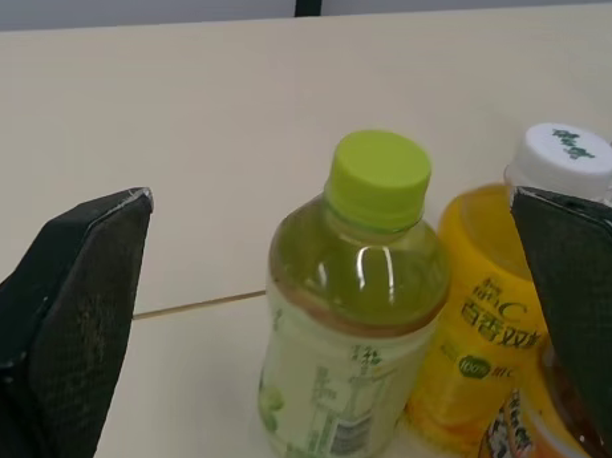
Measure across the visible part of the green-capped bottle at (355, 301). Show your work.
True size ≈ 5.7 cm
Endpoints: (269, 295), (442, 309)
Size in pixels = √((442 − 269)² + (309 − 295)²) = 174 px
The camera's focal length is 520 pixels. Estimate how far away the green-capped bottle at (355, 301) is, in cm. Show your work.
Depth = focal length × true size ÷ size in pixels = 520 × 5.7 ÷ 174 = 17.0 cm
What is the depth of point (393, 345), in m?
0.166
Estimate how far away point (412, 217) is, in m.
0.163
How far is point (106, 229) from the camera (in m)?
0.078
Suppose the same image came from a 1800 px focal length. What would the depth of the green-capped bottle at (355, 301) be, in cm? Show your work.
Depth = focal length × true size ÷ size in pixels = 1800 × 5.7 ÷ 174 = 59.0 cm
